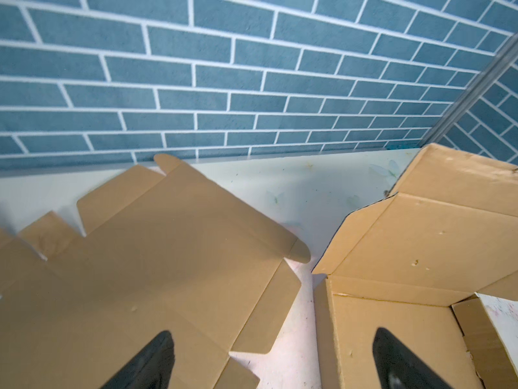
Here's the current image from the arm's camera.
How far must I translate sideways so my jaws align with the cardboard box at (481, 224)? I need it in centimeters.
Answer: right 24
What is the depth gap between the gripper fingertips and the cardboard box at (481, 224), along the approach direction only? I need it in centimeters. Number only.
Answer: 15
